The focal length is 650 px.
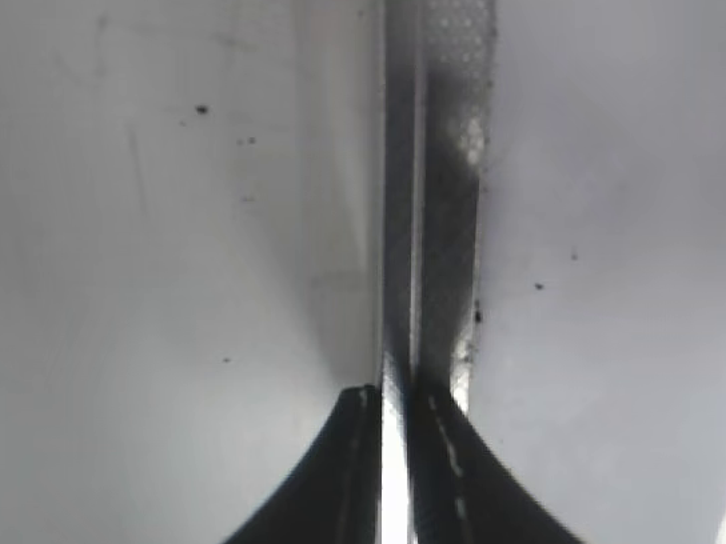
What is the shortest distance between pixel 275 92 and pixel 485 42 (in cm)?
3.1

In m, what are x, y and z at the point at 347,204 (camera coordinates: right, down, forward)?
(-0.002, -0.011, 0.105)

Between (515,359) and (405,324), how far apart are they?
0.021 meters

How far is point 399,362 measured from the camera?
0.113 m

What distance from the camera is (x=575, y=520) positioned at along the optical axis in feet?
0.423

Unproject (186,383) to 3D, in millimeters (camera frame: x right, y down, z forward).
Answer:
(-31, 20, 117)

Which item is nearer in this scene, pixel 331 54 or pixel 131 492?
pixel 331 54

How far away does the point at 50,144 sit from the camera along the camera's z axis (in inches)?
3.96

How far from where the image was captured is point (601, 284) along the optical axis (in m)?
0.109

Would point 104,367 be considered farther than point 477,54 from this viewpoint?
Yes

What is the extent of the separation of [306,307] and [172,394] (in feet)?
0.097

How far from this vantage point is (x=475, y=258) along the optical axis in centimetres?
10.6

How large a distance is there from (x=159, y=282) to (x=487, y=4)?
6.7cm

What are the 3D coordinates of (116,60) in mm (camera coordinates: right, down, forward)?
(-35, -30, 96)

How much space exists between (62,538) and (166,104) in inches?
3.50

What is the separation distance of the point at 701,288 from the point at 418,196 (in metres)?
0.051

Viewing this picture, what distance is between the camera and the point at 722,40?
0.094 metres

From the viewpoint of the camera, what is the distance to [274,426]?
4.77 inches

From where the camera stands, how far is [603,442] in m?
0.121

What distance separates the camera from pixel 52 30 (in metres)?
0.093
